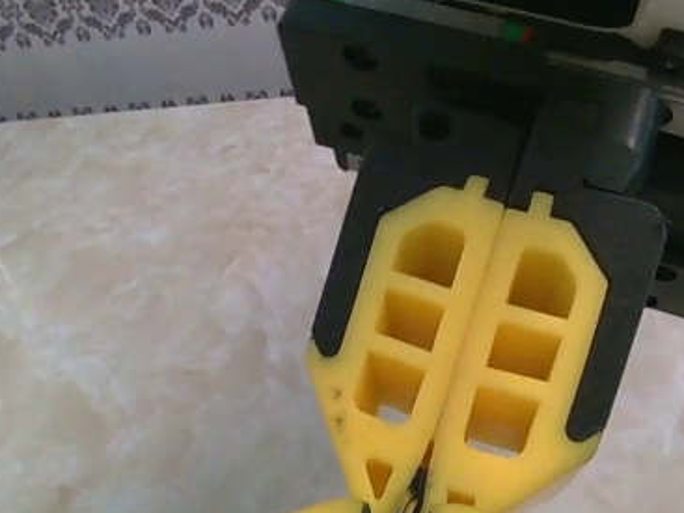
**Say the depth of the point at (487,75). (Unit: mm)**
approx. 126 millimeters

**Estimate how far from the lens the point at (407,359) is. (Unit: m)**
approx. 0.120 meters

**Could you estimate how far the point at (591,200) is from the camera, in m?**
approx. 0.116 meters

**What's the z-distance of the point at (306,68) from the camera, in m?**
approx. 0.143 meters

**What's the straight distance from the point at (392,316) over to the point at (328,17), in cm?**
approx. 5.5 centimeters

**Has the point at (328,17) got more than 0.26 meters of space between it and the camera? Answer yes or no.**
no

